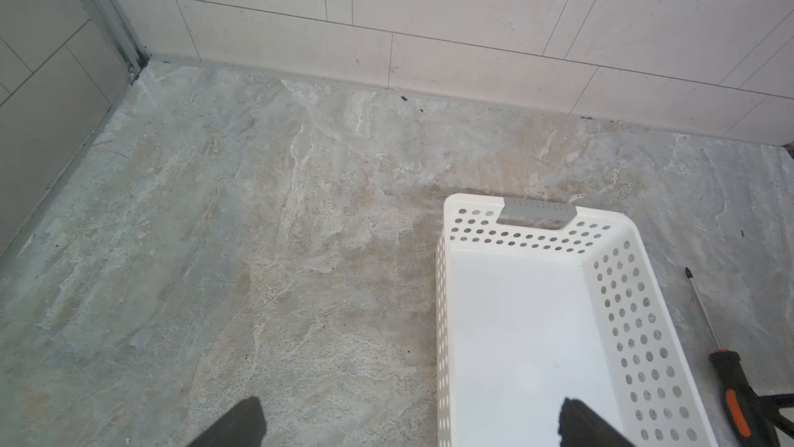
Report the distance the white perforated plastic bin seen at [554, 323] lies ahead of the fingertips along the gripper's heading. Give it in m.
Approx. 0.200 meters.
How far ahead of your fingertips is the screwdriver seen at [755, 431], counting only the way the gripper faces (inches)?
It's 5.0 inches.
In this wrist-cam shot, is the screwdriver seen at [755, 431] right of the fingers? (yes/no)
Yes
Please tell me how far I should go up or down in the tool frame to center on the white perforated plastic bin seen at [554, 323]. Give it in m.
It's 0.163 meters down.
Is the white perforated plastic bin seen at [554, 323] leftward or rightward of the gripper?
I'm going with right.
